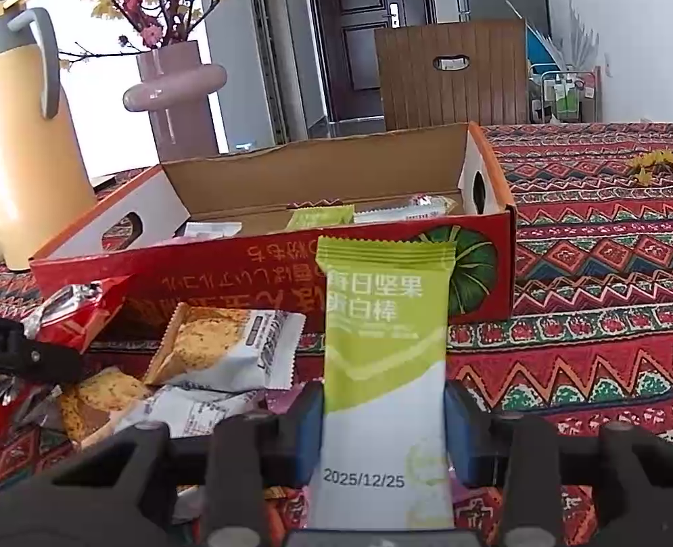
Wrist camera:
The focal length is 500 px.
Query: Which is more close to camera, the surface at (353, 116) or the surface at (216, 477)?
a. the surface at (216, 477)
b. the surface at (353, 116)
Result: a
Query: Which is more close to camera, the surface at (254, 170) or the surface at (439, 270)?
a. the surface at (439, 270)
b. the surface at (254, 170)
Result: a
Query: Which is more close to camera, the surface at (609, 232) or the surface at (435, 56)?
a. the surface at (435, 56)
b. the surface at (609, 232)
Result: b
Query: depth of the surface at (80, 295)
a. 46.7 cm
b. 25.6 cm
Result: b
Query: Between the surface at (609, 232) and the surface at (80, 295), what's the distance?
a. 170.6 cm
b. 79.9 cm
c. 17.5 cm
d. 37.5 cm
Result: d
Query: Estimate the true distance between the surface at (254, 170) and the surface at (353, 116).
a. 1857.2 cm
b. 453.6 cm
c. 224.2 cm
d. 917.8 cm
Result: b
